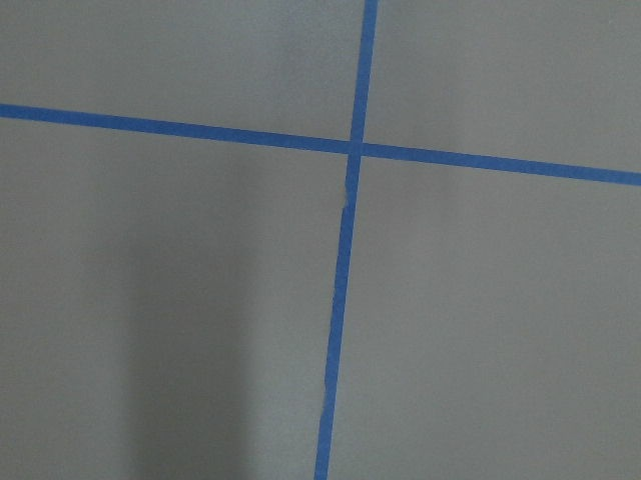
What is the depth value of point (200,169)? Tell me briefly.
Measured from the camera, point (200,169) is 0.347 m away.
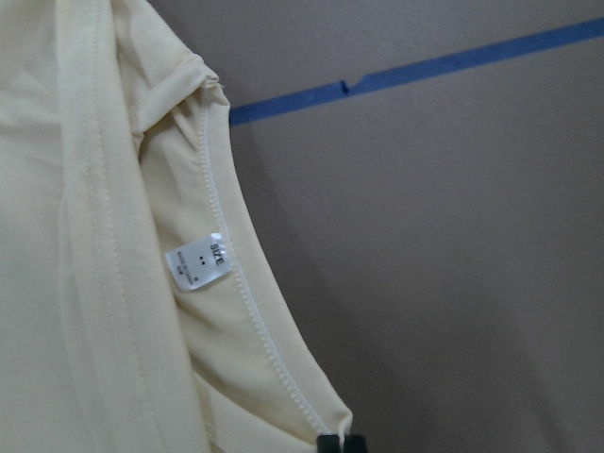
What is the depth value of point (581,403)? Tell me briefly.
Measured from the camera, point (581,403) is 0.190 m away.
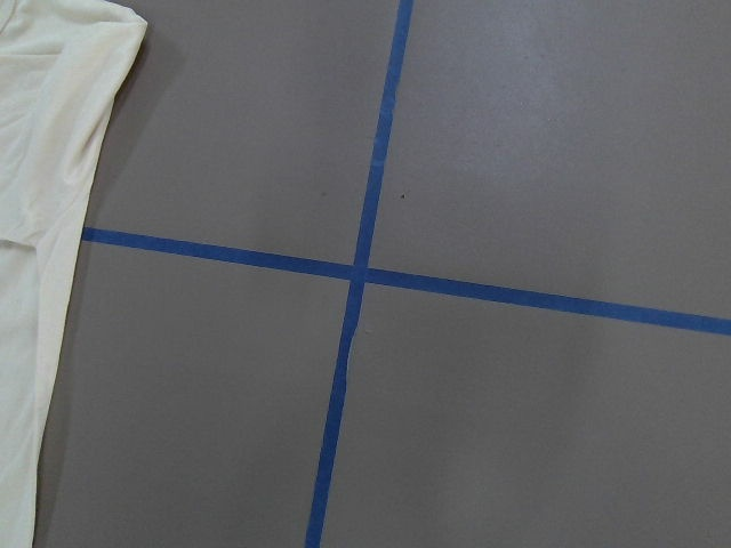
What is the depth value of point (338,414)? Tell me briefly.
Measured from the camera, point (338,414) is 0.343 m away.
